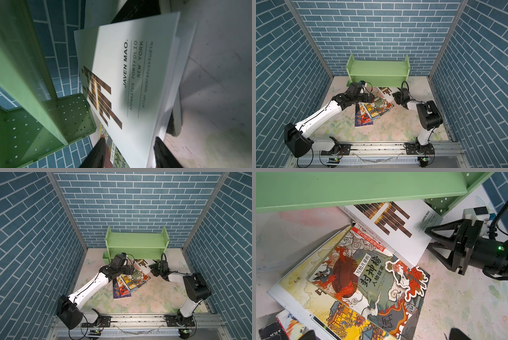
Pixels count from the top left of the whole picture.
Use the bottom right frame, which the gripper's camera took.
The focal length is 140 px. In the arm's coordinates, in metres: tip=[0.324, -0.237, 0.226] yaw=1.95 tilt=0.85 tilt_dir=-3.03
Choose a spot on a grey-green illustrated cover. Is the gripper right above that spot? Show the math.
Grey-green illustrated cover: pixel (372, 281)
Going straight down, the gripper lands at: (352, 319)
Error right in the picture: about 0.037 m
Error up in the picture: about 0.068 m
Picture right, in the arm's axes = (cos(yaw), sin(yaw)) = (cos(1.95), sin(1.95)) = (-0.370, 0.929)
Picture up, in the arm's axes = (-sin(yaw), cos(yaw)) = (-0.929, -0.370)
Move = error right * picture right + error up * picture up = 0.037 * (-0.370, 0.929) + 0.068 * (-0.929, -0.370) = (-0.077, 0.009) m
Goal = tip + move = (0.324, -0.237) + (-0.077, 0.009) = (0.247, -0.228) m
Distance to move = sqrt((-0.077)^2 + 0.009^2) = 0.078 m
Lined up (within 0.02 m)? 0.078 >= 0.02, so no
